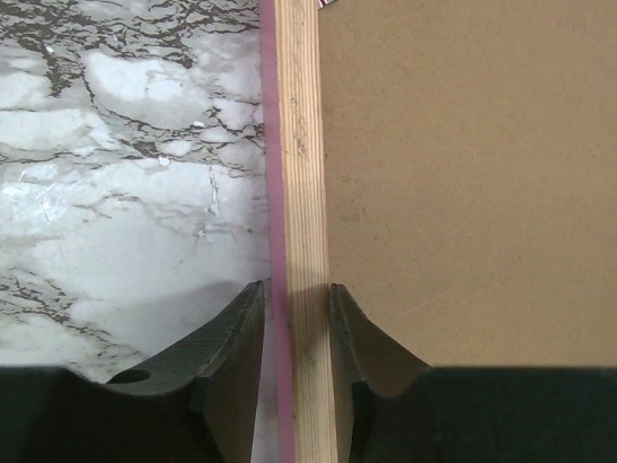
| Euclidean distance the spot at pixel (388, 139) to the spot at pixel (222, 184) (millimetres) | 70 |
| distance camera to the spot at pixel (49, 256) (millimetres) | 139 |
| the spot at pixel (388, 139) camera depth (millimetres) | 179 |
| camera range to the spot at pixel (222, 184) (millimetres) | 158 |
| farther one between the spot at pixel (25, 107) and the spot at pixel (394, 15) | spot at pixel (394, 15) |
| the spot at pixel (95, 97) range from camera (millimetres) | 144 |
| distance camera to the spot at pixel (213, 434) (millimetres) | 74 |
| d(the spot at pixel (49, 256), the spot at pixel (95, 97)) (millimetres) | 53 |
